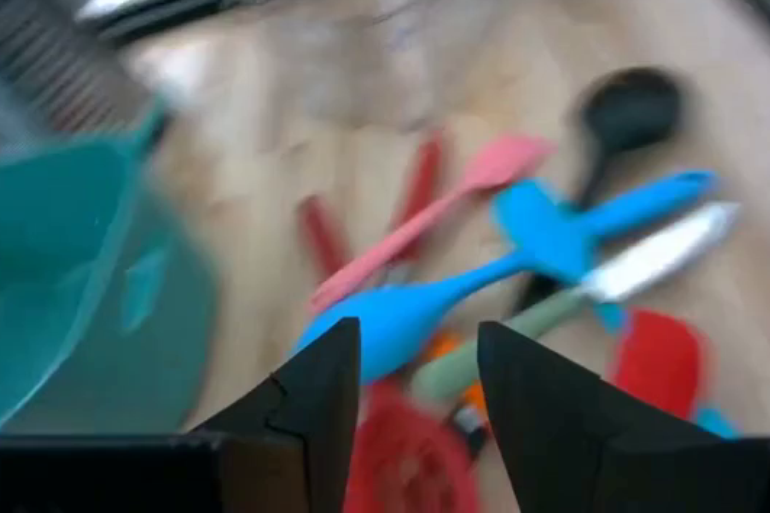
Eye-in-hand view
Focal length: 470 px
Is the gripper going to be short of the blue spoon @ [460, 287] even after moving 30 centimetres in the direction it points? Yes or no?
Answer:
No
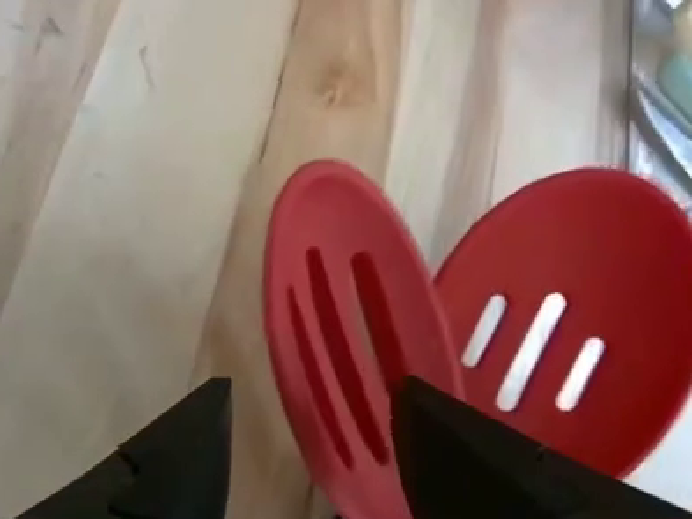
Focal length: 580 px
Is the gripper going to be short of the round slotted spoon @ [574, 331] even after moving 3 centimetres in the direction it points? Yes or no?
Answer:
Yes
